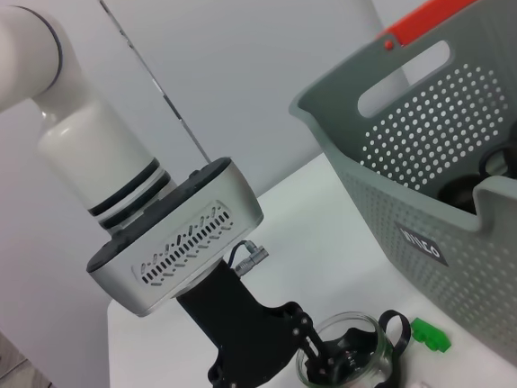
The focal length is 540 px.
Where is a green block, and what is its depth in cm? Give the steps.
Pixel: (424, 333)
Edge pixels: (411, 327), (449, 347)
Apparent size = sqrt((449 - 411)^2 + (347 - 327)^2) = 43 px
True size: about 3.3 cm
Depth = focal length * true size / apparent size = 540 * 3.3 / 43 = 41.4 cm
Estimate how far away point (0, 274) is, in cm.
76.2
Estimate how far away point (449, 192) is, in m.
0.564
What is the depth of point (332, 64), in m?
0.830
